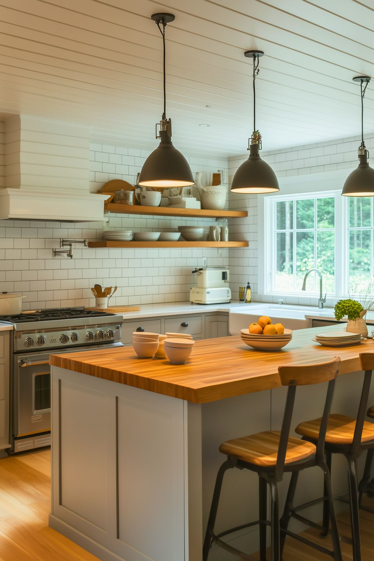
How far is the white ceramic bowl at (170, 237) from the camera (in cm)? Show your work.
Edge pixels: (159, 236), (180, 236)
True size: about 21.9 cm
Size in the image = 180 - 159 = 21 px
Focal length: about 550 px
Distance = focal length * true size / size in the image = 550 * 21.9 / 21 = 573.6 cm
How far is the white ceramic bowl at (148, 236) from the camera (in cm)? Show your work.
Edge pixels: (133, 236), (159, 236)
True size: about 27.0 cm
Size in the image = 159 - 133 = 26 px
Distance = focal length * true size / size in the image = 550 * 27.0 / 26 = 571.2 cm
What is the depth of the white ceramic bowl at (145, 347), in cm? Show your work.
Edge pixels: (132, 345), (159, 345)
True size: about 13.6 cm
Size in the image = 159 - 132 = 27 px
Distance = focal length * true size / size in the image = 550 * 13.6 / 27 = 277.0 cm
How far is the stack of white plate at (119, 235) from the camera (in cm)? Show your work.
Edge pixels: (102, 235), (132, 235)
True size: about 30.3 cm
Size in the image = 132 - 102 = 30 px
Distance = focal length * true size / size in the image = 550 * 30.3 / 30 = 555.5 cm
